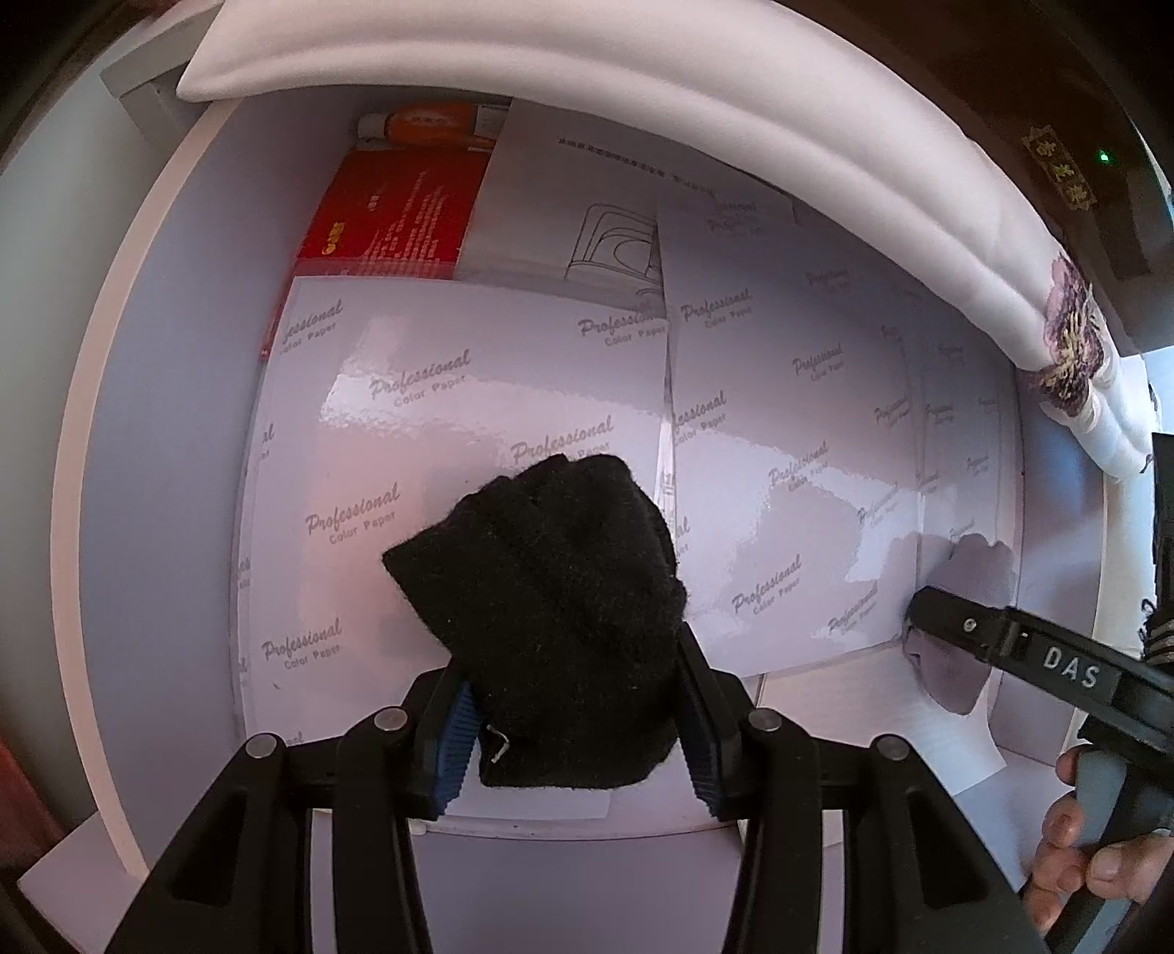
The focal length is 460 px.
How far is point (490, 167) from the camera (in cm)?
17.3
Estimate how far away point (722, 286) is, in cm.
17.1
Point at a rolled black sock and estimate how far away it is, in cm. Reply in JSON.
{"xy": [557, 587], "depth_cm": 10.3}
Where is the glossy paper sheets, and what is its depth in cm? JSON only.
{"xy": [412, 410], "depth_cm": 15.6}
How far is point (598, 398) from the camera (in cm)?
16.2
